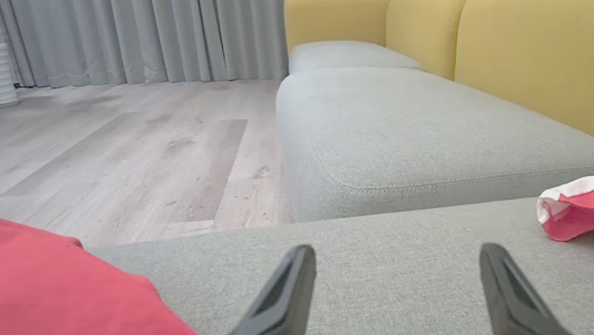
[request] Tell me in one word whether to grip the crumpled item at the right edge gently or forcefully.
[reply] Gently
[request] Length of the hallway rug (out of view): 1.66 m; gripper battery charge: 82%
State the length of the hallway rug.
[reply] The hallway rug is 1.66 m long.
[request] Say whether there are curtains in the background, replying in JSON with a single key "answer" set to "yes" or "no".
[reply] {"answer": "yes"}
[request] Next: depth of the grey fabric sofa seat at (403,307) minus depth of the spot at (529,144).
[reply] roughly -0.38 m
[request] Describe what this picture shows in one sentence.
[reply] A gripper's two dark fingers reach over a grey fabric seat with reddish-pink items at either side, with a yellow-backed sofa, a pale wood-look floor and grey curtains beyond.
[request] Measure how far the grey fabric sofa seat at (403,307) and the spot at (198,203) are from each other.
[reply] roughly 1.18 m
